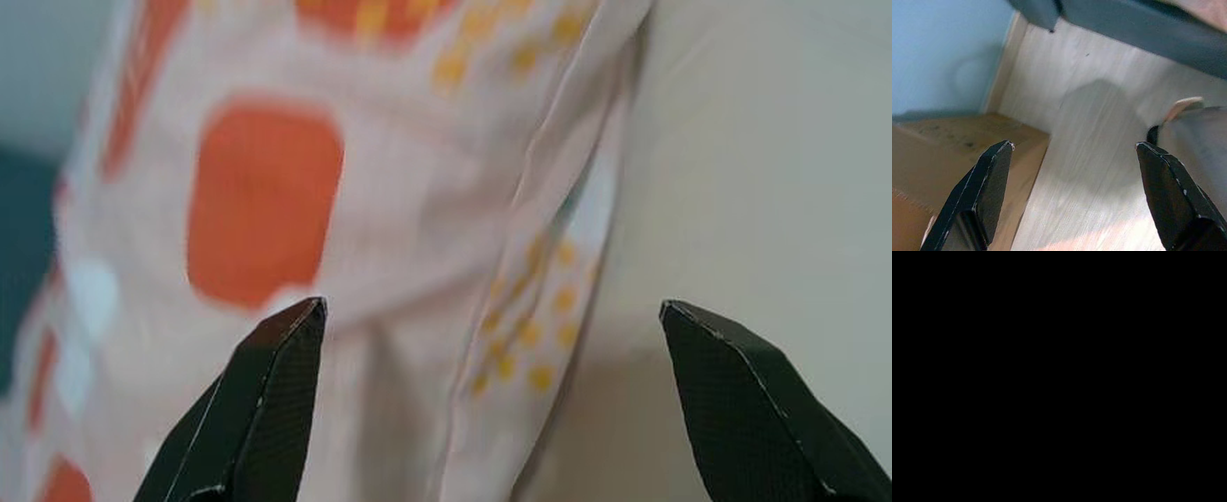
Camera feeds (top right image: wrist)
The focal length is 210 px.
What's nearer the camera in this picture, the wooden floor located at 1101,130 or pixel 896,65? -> Pixel 896,65.
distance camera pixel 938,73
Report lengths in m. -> About 0.404m.
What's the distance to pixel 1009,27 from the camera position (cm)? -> About 54.8cm.
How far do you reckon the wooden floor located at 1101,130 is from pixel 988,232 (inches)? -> About 21.3in.
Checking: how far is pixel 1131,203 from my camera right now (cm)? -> About 59.7cm.
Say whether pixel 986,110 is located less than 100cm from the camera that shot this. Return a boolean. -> True
